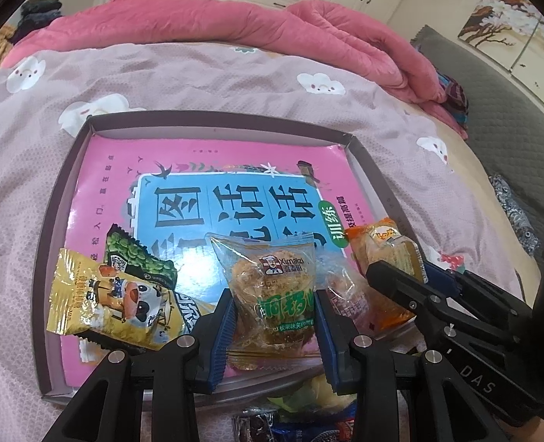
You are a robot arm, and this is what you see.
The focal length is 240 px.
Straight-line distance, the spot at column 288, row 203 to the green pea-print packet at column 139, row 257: 13.3 centimetres.
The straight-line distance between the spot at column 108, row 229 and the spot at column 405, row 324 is 23.4 centimetres.
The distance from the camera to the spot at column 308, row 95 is 33.6 centimetres.
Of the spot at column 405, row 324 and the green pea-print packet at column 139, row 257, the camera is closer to the green pea-print packet at column 139, row 257.
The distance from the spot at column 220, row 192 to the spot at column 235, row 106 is 14.0 centimetres.
